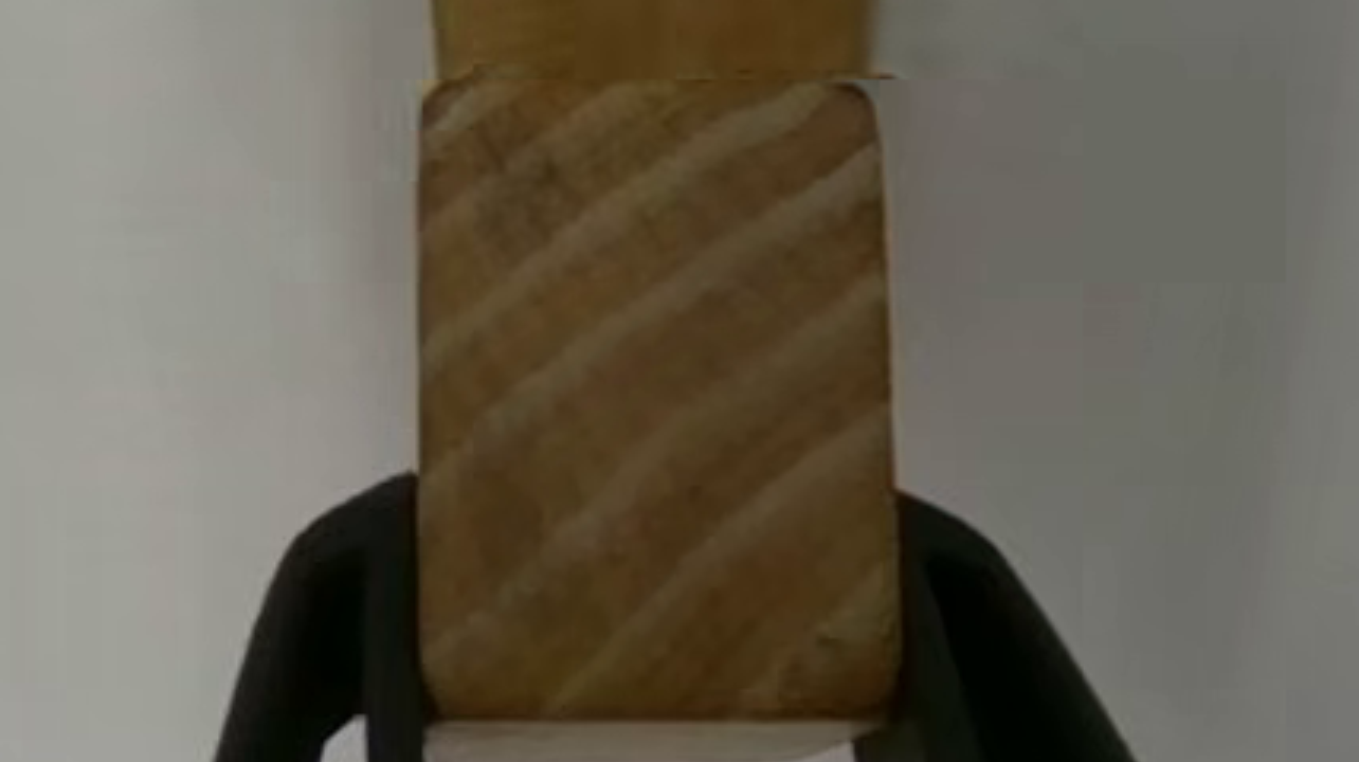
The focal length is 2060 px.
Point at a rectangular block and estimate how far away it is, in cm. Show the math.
Pixel: (620, 506)
Opposite edges: (420, 400), (887, 400)
Apparent size = 887 - 420 = 467 px
Physical size ~ 2.5 cm
Distance from the camera = focal length * physical size / apparent size = 2060 * 2.5 / 467 = 11.0 cm
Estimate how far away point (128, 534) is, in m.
0.205
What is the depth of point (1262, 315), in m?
0.189
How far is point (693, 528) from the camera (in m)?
0.108
